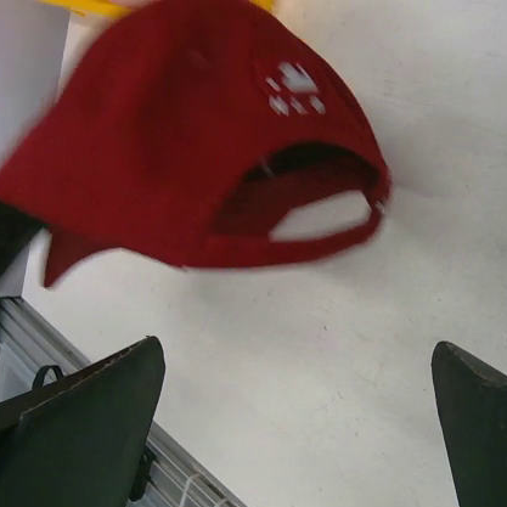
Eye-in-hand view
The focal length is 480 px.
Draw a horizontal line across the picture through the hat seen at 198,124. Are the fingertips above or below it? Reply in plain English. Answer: The fingertips appear below the hat seen at 198,124 in the picture.
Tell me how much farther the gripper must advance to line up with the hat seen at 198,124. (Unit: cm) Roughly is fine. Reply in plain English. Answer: The along-axis distance from the fingertips to the hat seen at 198,124 works out to 10 cm.
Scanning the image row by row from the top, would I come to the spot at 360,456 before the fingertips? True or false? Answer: False.
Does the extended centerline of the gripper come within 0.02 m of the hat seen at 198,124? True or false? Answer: false
